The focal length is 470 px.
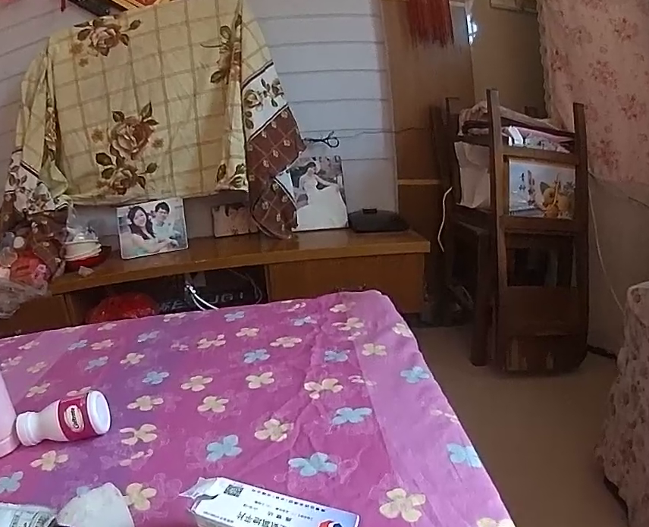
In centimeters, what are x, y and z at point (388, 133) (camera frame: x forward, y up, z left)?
(179.2, 52.2, -25.4)

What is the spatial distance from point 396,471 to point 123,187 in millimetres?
1551

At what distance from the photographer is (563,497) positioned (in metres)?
0.866

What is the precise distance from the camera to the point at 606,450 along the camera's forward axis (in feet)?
2.904

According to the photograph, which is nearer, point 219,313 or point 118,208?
point 219,313

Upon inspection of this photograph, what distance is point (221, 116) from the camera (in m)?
1.569

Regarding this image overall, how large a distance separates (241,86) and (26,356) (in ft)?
3.722

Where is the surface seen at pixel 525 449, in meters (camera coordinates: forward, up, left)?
(1.057, -0.444, -0.531)

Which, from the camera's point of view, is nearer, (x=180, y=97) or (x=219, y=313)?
(x=219, y=313)

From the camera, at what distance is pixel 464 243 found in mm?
1676

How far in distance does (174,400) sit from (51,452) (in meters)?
0.164

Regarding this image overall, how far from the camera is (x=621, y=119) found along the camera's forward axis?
1.371 metres

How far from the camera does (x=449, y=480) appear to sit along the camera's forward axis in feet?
1.207

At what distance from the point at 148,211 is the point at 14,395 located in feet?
3.787

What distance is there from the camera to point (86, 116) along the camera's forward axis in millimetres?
1515

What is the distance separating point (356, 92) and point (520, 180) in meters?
0.709

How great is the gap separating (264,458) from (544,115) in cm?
179.5

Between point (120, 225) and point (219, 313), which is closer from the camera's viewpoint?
point (219, 313)

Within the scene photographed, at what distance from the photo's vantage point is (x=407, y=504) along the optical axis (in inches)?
13.32

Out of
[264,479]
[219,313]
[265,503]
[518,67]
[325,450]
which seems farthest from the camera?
[518,67]

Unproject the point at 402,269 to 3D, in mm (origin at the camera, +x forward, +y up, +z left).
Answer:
(1576, -15, -262)

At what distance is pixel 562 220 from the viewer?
1432 mm

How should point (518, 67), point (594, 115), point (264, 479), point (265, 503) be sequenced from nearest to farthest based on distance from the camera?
point (265, 503) < point (264, 479) < point (594, 115) < point (518, 67)
